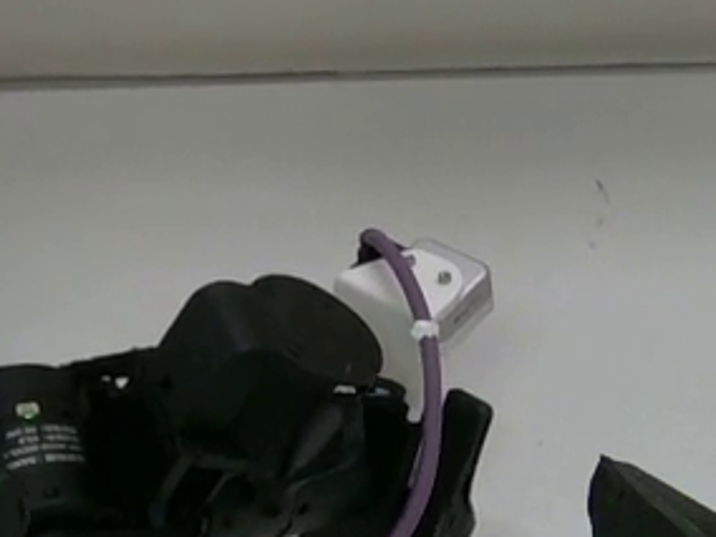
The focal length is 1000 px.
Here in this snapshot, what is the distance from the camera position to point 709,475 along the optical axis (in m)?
0.543

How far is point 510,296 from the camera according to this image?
0.649m

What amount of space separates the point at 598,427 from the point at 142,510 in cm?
31.5

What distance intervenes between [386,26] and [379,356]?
1.627ft

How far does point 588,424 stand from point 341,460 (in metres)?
0.248

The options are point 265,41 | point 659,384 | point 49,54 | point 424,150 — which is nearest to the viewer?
point 659,384

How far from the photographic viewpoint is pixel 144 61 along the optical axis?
892mm

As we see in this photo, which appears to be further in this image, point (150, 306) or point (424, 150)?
point (424, 150)

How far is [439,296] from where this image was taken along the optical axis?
1.393 feet

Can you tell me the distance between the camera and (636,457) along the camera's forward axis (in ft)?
1.829

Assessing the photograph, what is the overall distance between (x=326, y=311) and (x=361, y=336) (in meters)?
0.016

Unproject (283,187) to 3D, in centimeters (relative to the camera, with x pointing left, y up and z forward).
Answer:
(5.6, 5.9, 75.4)

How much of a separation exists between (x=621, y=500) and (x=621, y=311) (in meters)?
0.511

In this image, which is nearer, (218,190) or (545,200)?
(545,200)

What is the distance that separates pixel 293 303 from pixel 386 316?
0.068 m

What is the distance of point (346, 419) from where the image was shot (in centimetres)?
36.1

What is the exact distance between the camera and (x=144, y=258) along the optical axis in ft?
2.408

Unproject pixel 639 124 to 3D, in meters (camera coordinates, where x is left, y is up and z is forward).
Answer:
(-0.201, 0.102, 0.728)

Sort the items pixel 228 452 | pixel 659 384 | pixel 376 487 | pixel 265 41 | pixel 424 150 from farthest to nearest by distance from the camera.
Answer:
pixel 265 41, pixel 424 150, pixel 659 384, pixel 376 487, pixel 228 452

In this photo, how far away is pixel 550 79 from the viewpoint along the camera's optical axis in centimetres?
77.6

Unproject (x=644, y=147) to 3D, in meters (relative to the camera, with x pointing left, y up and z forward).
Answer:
(-0.200, 0.084, 0.712)

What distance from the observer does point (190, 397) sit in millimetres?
341

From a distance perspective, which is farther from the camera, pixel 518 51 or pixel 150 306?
pixel 518 51
